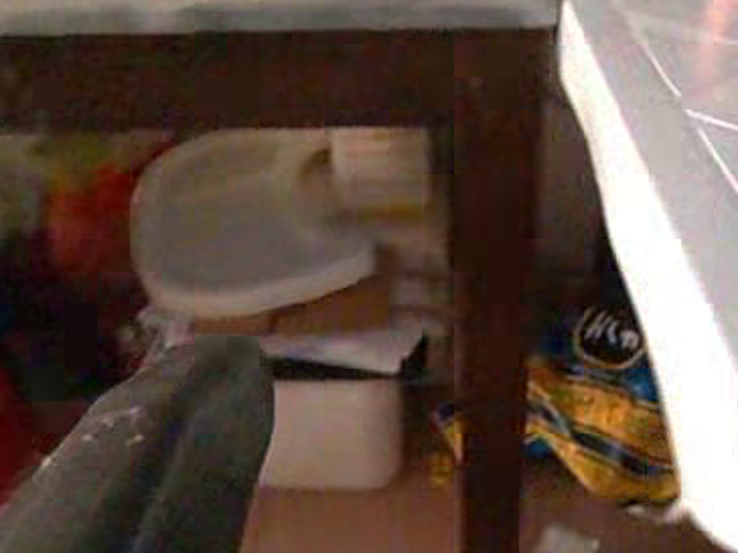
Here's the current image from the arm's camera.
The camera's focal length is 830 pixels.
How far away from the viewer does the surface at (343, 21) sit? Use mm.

529 millimetres

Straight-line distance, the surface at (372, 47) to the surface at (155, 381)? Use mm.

485 millimetres

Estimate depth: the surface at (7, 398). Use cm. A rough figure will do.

114 centimetres

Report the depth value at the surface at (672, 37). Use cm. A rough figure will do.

43 centimetres

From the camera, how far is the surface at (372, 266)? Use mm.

1065 millimetres

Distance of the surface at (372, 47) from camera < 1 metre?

yes

